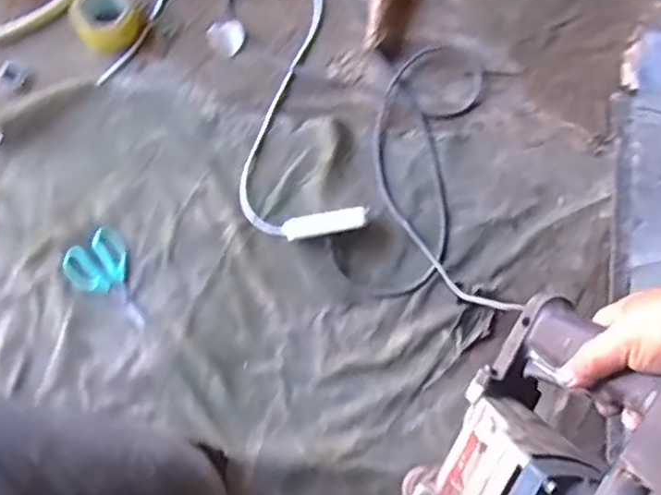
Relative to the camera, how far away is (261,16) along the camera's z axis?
125.6cm

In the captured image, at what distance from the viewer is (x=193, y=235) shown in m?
1.128

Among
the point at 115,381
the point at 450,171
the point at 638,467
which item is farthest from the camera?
the point at 450,171

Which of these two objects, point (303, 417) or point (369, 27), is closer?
point (303, 417)

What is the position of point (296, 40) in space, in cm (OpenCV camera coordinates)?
(-6.5, -39.3, 124.5)

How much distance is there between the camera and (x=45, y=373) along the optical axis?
1042mm

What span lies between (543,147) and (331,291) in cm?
46.0

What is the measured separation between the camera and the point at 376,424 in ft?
3.553

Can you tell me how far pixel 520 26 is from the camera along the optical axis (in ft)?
4.172

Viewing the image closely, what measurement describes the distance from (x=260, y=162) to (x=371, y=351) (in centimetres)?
38.6

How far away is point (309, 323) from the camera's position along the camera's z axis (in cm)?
111.0

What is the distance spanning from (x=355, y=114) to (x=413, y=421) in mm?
549

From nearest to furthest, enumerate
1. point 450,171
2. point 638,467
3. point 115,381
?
point 638,467, point 115,381, point 450,171

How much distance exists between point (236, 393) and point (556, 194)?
646mm

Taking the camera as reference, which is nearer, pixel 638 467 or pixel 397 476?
pixel 638 467

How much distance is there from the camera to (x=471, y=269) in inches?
44.99

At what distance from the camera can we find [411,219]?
1.152 meters

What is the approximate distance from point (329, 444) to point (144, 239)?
463 millimetres

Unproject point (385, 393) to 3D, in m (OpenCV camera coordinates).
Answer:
(0.093, 0.246, 1.103)

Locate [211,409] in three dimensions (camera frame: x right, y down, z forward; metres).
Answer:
(-0.194, 0.264, 1.067)

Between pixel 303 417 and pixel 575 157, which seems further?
pixel 575 157

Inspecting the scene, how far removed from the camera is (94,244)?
3.648ft

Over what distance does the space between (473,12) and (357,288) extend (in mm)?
603
